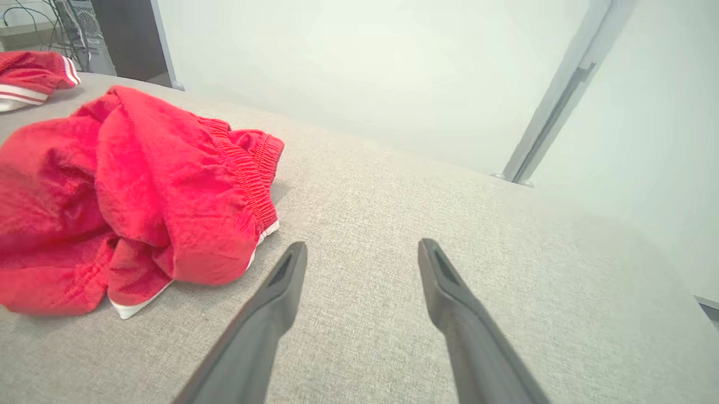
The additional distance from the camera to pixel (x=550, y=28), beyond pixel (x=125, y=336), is 12.8 inches.
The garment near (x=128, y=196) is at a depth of 5.6 inches.
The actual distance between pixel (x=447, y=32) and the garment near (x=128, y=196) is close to 24.5 inches.
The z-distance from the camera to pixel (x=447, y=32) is 21.3 inches.
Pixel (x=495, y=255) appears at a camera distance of 10.3 inches.
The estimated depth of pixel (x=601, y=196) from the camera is 25.4 inches.
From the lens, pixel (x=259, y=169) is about 9.0 inches away.
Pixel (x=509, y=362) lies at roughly 2.5 inches from the camera.
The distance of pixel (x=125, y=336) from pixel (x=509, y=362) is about 8.2 inches.
